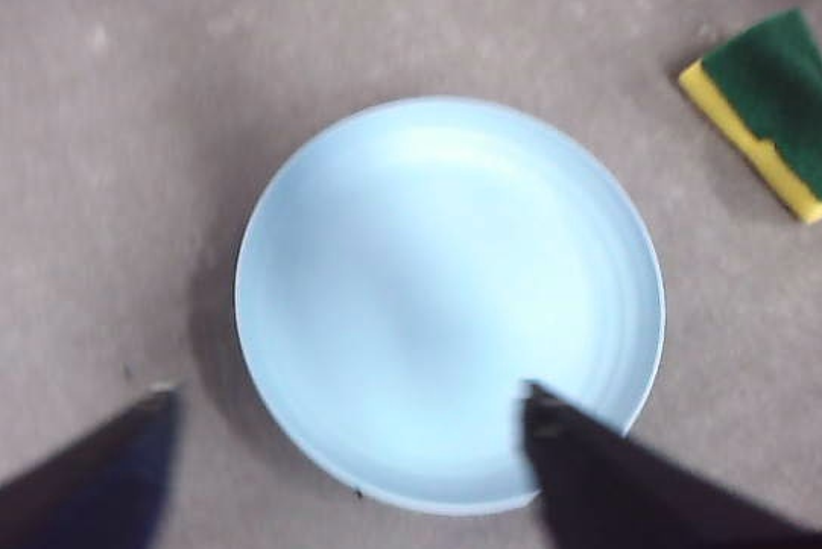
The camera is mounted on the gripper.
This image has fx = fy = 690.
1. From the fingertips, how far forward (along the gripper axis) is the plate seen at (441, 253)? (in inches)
8.6
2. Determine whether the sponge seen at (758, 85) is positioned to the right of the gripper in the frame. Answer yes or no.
yes
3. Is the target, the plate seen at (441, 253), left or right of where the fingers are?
right
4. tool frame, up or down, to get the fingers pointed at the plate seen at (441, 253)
down
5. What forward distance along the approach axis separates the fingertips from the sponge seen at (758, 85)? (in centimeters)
26.3
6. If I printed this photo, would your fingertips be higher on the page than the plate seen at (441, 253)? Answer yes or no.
no
